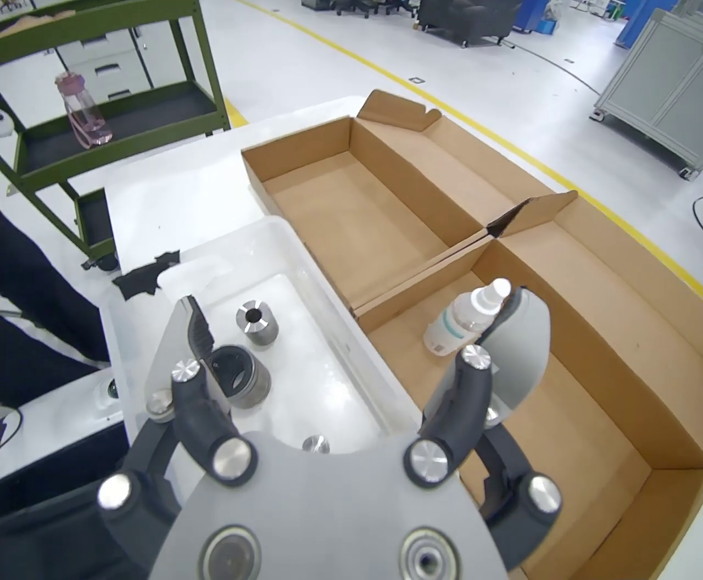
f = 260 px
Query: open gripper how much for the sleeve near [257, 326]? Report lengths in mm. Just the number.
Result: 34
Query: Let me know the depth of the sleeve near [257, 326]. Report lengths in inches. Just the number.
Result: 11.0
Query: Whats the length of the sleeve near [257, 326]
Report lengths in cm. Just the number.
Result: 5.6
